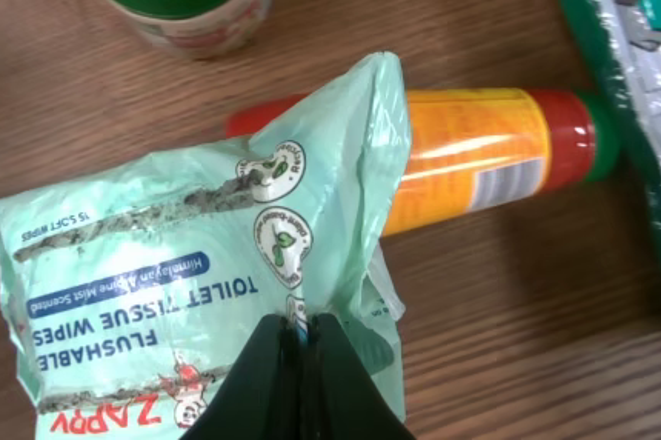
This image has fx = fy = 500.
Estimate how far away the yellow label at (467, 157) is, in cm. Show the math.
Actual span ≈ 4.6 cm
Edge pixels: (467, 91), (467, 211)
Apparent span = 211 - 91 = 120 px
Distance = focal length · actual span / apparent span = 500 · 4.6 / 120 = 19.2 cm
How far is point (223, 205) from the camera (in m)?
0.11
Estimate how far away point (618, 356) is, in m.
0.23
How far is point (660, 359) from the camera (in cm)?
23.3
